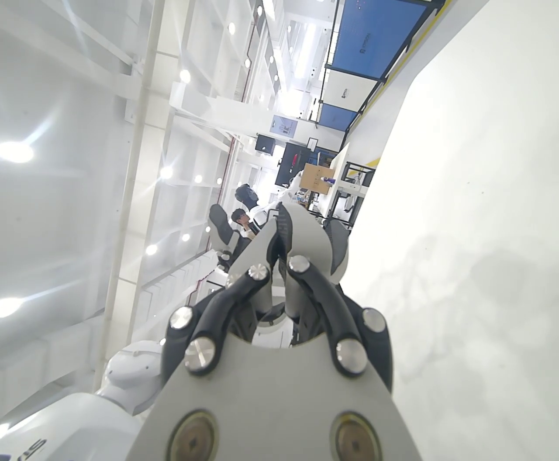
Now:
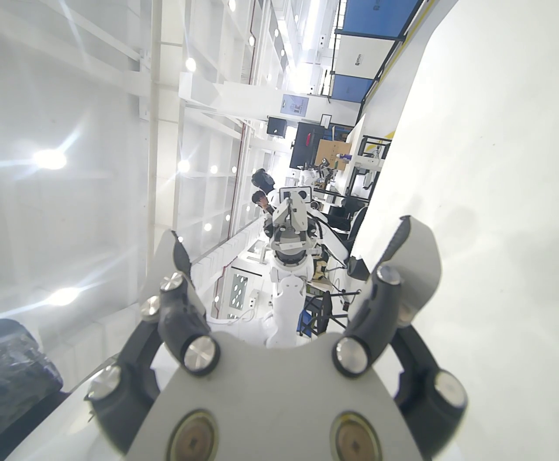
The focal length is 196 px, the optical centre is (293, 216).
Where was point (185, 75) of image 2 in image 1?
[178, 85]
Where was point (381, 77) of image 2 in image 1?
[364, 111]
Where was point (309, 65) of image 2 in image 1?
[300, 92]
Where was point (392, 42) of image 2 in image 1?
[375, 82]
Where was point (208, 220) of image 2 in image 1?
[186, 230]
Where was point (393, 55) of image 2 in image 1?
[375, 93]
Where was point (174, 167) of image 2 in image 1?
[155, 173]
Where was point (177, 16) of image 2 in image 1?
[177, 30]
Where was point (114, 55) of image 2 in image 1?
[105, 57]
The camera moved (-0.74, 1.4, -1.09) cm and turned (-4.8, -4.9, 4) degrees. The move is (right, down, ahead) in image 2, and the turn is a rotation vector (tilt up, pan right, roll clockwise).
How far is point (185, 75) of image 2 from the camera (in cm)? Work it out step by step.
In image 1: (178, 85)
Lens distortion: small
With the camera's turn undone = (178, 85) rotated by (4.8, 4.9, -4) degrees = (184, 75)
Shift in x = 184 - 185 = -1 px, too small to triangulate
Depth ≈ 278.9 cm
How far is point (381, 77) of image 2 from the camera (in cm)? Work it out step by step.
In image 1: (364, 111)
Lens distortion: small
With the camera's turn undone = (364, 111) rotated by (4.8, 4.9, -4) degrees = (379, 79)
Shift in x = 379 - 381 = -2 px, too small to triangulate
Depth ≈ 397.7 cm
